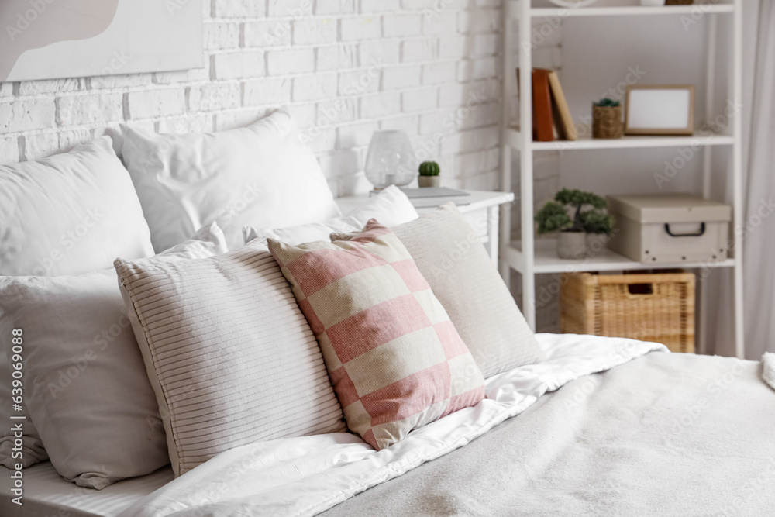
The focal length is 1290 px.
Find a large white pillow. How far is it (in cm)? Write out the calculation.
Pixel: (227, 180)
Edges: (132, 180), (325, 180)
Apparent size = 325 - 132 = 193 px
Physical size ≈ 45.4 cm
Distance = focal length · physical size / apparent size = 1290 · 45.4 / 193 = 303.5 cm
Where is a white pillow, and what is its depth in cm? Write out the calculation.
Pixel: (227, 353)
Edges: (150, 263), (290, 435)
Apparent size = √((290 - 150)² + (435 - 263)²) = 222 px
Physical size ≈ 42.7 cm
Distance = focal length · physical size / apparent size = 1290 · 42.7 / 222 = 248.1 cm
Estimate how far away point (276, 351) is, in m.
2.537
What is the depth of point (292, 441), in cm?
250.3
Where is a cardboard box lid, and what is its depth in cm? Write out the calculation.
Pixel: (669, 208)
Edges: (608, 205), (731, 212)
Apparent size = √((731 - 608)² + (212 - 205)²) = 123 px
Physical size ≈ 38.2 cm
Distance = focal length · physical size / apparent size = 1290 · 38.2 / 123 = 400.6 cm
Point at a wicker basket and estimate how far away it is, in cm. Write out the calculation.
Pixel: (631, 307)
Edges: (559, 299), (693, 313)
Apparent size = √((693 - 559)² + (313 - 299)²) = 135 px
Physical size ≈ 42.3 cm
Distance = focal length · physical size / apparent size = 1290 · 42.3 / 135 = 404.2 cm
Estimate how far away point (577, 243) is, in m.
4.154
